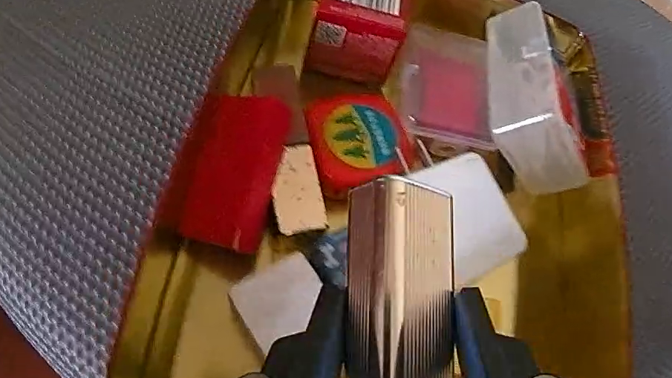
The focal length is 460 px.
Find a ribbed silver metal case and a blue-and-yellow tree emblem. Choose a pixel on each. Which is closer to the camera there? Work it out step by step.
Ribbed silver metal case: at (400, 295), depth: about 10.3 cm
Blue-and-yellow tree emblem: at (359, 139), depth: about 20.6 cm
Depths: 10.3 < 20.6
Answer: ribbed silver metal case
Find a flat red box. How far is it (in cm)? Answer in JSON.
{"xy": [229, 177], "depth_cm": 17.3}
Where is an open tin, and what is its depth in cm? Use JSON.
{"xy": [556, 258], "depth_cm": 22.4}
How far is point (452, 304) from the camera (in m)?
0.113
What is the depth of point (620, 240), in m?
0.185
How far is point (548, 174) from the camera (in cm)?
21.6
